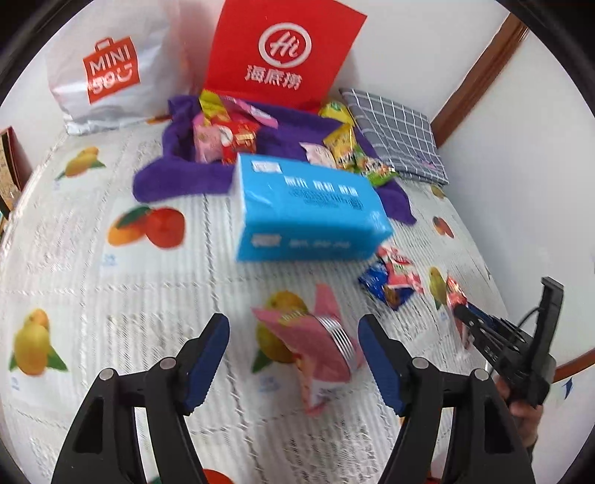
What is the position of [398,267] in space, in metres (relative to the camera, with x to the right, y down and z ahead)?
(0.116, 0.010, 0.233)

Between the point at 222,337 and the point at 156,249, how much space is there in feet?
0.418

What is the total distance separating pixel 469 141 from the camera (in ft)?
1.589

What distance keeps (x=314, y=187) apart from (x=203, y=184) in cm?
11.6

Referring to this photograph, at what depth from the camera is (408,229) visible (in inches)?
13.04

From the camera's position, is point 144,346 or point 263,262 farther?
point 263,262

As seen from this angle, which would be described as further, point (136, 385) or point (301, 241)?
point (301, 241)

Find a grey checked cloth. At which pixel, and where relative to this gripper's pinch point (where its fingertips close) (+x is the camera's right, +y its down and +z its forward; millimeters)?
[398,133], offset (262, -344, 333)

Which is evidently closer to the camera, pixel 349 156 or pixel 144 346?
pixel 144 346

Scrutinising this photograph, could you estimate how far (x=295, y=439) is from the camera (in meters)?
0.137

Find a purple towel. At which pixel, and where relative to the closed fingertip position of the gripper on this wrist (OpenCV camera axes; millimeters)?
(178, 174), offset (-114, -118, 67)

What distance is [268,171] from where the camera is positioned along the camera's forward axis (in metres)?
0.192

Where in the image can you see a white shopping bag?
(108, 70)

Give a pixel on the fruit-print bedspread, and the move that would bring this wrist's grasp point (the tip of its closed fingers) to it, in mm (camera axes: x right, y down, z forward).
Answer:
[111, 298], offset (-149, -2, 12)

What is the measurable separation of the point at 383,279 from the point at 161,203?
0.808 ft

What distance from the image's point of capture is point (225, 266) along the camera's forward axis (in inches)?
7.77

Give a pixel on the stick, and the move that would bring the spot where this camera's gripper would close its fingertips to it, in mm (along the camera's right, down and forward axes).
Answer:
(456, 293), offset (213, 12, 110)

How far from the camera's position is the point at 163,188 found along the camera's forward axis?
200mm

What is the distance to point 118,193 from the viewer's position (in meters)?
0.191

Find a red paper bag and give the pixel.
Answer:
[282, 52]

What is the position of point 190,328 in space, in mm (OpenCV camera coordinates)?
(-79, 54, 159)

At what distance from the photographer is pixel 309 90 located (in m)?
0.331

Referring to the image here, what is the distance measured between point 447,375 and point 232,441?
14.7 cm
